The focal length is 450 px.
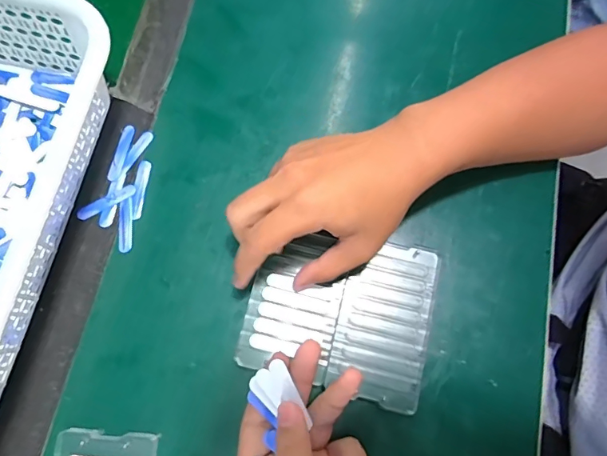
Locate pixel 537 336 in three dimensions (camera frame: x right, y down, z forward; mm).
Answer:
(179, 83, 346)

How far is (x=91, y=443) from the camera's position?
316 mm

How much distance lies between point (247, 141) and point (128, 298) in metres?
0.16

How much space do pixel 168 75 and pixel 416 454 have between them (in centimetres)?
36.6

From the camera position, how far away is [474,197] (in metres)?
0.37

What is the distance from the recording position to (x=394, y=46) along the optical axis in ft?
1.35

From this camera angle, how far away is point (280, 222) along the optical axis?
28.5 cm

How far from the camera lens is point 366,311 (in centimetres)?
34.1

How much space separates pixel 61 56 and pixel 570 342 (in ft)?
1.70

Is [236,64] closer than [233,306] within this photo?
No

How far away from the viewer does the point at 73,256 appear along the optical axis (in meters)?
0.36

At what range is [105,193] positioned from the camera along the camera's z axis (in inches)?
14.75

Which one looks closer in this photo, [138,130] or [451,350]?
[451,350]

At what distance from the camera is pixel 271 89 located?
395 millimetres

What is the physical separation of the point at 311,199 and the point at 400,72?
19.1 cm

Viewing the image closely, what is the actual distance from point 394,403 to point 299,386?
0.08 m

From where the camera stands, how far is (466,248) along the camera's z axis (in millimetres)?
362

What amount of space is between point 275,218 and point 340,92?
0.17 meters

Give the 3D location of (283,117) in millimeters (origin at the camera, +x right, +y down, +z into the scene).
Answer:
(-18, -96, 393)

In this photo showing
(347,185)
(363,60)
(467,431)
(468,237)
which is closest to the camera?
(347,185)

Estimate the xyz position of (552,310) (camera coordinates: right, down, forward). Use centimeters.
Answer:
(24.4, 8.0, 44.2)

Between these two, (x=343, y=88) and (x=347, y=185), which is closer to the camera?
(x=347, y=185)

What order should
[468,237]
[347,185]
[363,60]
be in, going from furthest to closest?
[363,60] → [468,237] → [347,185]
